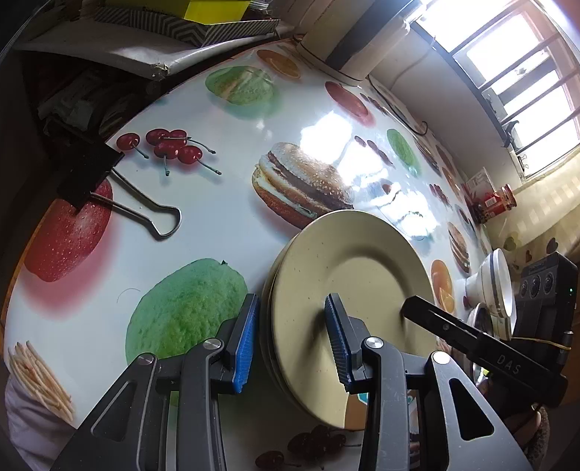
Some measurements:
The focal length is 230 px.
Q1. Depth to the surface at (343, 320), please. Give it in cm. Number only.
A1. 9.2

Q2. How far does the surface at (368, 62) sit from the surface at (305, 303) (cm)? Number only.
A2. 41.0

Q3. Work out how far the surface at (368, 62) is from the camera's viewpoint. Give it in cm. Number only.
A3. 30.0

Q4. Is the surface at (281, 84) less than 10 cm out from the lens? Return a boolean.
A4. false

